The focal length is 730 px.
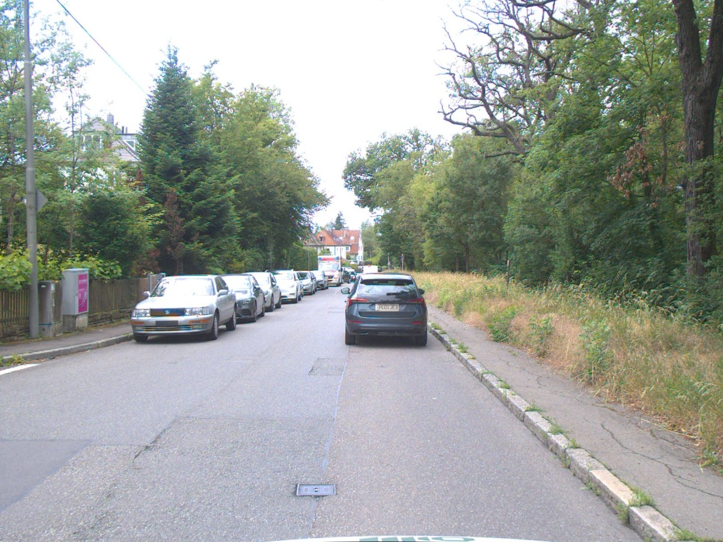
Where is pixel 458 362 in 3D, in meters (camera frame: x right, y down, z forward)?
(1.69, 1.52, 12.69)

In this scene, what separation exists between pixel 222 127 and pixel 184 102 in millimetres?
12290

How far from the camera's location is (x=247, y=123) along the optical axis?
43.0 metres

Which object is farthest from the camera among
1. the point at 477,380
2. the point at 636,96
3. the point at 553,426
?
the point at 636,96

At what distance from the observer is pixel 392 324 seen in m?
14.1

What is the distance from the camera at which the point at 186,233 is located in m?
30.1

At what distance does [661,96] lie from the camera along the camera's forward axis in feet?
70.6

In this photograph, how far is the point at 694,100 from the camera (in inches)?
736

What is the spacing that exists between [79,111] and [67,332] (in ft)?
21.4

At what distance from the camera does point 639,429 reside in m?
6.81

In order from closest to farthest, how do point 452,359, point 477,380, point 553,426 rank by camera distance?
point 553,426, point 477,380, point 452,359

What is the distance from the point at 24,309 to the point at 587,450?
40.9 ft

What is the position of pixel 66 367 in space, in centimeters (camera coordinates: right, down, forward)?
(-471, 147, 1176)

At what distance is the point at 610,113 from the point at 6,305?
53.4 ft

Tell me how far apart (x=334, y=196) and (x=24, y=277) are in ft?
129

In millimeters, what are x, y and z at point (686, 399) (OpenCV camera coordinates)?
(3080, 1154, 6841)

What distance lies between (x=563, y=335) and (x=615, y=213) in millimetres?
13431

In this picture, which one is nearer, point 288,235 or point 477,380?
point 477,380

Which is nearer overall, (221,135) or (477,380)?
(477,380)

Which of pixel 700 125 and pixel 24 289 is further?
pixel 700 125

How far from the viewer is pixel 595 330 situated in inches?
437

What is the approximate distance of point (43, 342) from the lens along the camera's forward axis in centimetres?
1480

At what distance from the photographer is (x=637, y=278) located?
74.8 feet
